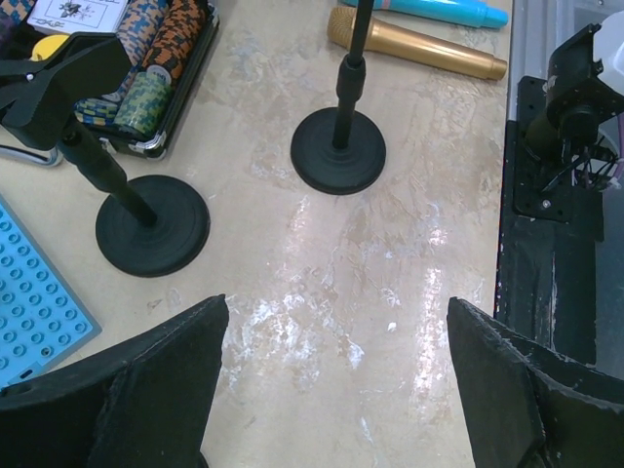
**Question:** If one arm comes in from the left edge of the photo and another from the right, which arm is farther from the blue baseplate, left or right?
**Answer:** right

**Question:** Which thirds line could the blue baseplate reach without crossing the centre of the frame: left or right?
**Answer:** left

